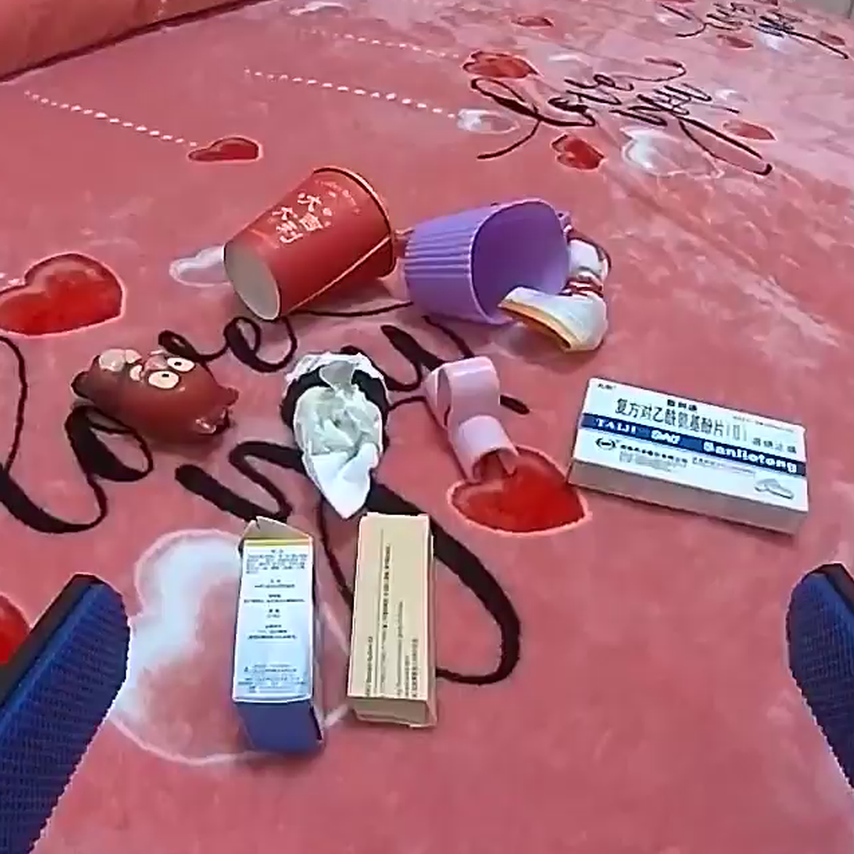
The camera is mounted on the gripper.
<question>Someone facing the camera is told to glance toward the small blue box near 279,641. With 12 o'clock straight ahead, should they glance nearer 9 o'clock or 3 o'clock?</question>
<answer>3 o'clock</answer>
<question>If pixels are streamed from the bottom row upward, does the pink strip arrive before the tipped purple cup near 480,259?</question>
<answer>yes</answer>
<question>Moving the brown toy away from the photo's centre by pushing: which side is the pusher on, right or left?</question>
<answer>right</answer>
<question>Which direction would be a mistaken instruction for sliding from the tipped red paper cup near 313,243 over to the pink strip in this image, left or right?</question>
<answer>left</answer>
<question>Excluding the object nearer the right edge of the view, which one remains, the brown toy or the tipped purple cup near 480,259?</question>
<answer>the brown toy</answer>
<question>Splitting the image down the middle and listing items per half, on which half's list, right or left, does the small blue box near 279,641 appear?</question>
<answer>left</answer>
